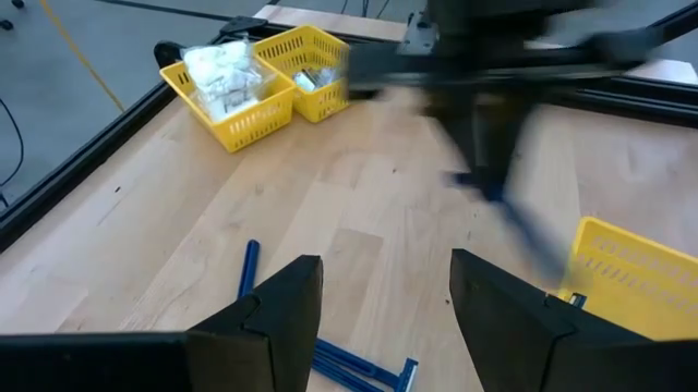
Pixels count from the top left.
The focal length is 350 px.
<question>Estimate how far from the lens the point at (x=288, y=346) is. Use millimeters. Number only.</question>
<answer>69</answer>
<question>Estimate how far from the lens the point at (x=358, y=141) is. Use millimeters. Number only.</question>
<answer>438</answer>
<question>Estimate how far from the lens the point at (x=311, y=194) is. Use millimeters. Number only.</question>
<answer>383</answer>
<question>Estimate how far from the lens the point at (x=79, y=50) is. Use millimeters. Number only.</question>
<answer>2319</answer>
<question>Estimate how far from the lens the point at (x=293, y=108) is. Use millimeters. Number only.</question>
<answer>475</answer>
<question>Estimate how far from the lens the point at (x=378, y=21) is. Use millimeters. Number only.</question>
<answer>639</answer>
